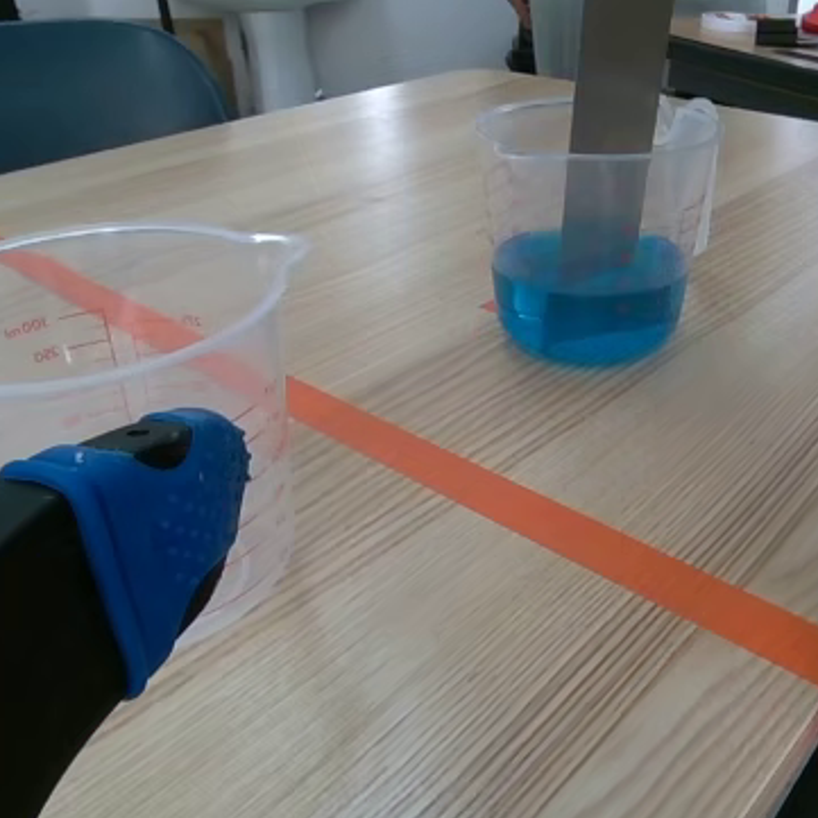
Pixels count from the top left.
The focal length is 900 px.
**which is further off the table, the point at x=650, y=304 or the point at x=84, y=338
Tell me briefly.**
The point at x=84, y=338 is higher.

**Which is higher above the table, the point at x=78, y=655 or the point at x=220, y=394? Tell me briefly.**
The point at x=78, y=655 is higher.

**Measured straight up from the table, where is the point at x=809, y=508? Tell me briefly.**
It's 0mm up.

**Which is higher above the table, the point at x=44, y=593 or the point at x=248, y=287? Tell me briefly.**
The point at x=44, y=593 is higher.

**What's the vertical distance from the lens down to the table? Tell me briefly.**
The camera is at 166mm.

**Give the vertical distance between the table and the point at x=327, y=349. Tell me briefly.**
It's 0mm up.

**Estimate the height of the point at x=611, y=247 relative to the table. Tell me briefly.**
It's 54mm up.

